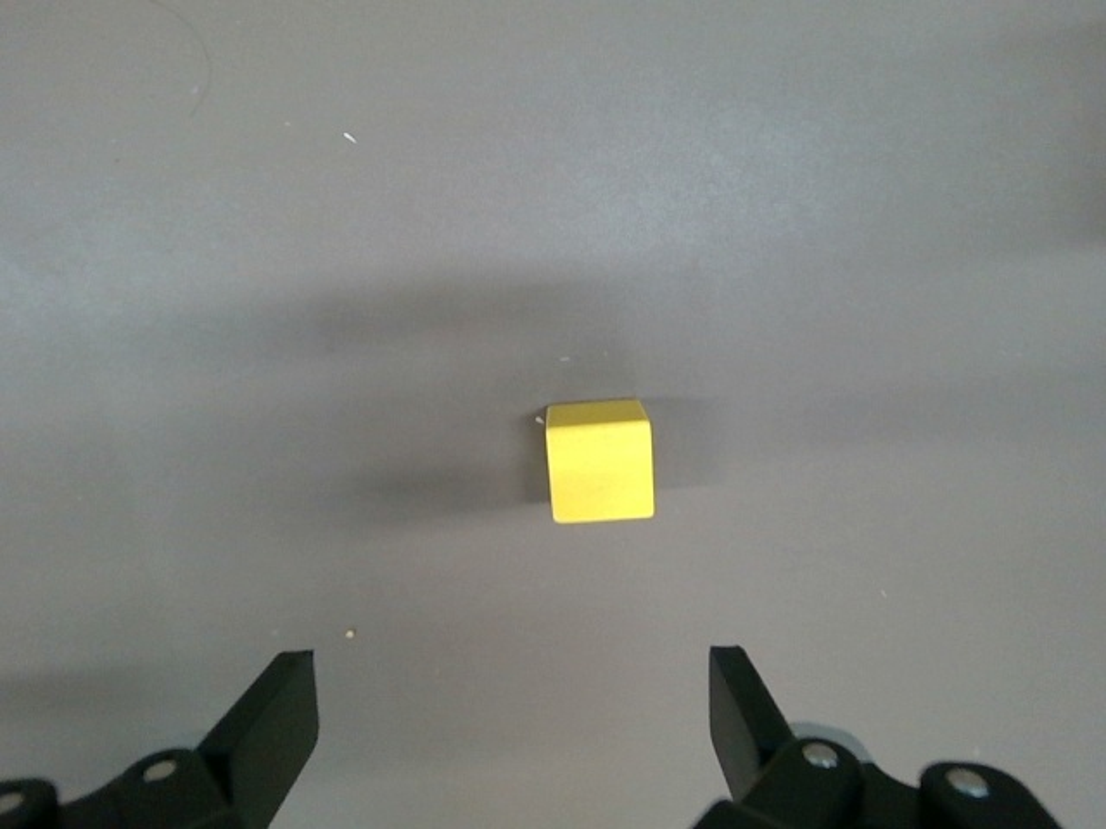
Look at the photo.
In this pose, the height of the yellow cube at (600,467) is 4 centimetres.
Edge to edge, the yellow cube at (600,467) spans 5 centimetres.
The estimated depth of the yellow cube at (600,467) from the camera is 33 centimetres.
